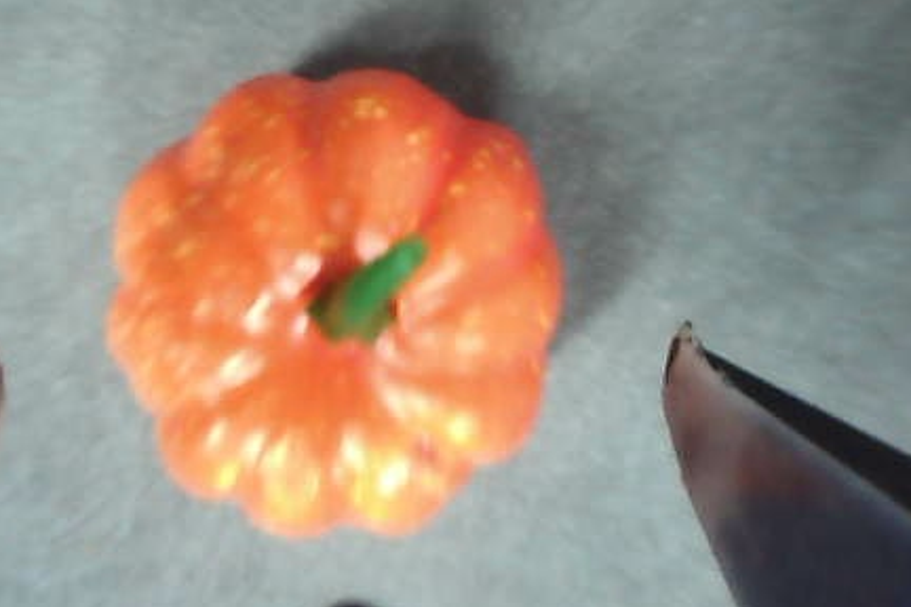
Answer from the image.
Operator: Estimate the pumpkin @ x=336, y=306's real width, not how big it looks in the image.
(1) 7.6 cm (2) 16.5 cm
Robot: (1)
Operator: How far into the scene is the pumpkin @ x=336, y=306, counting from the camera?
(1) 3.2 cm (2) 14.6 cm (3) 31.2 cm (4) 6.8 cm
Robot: (2)
